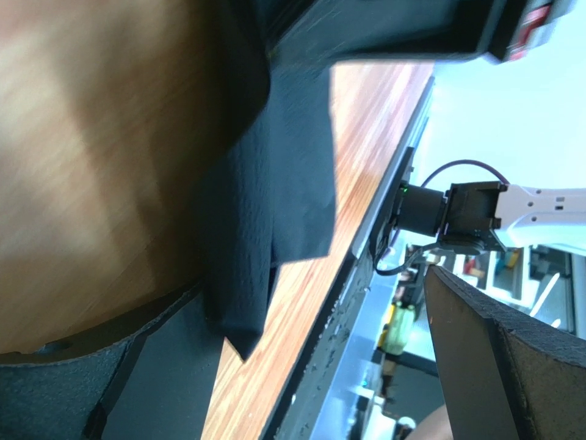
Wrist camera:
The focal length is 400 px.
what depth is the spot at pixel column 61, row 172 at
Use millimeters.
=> 87 mm
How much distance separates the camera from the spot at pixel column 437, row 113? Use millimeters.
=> 761 mm
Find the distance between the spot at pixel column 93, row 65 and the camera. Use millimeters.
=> 87 mm
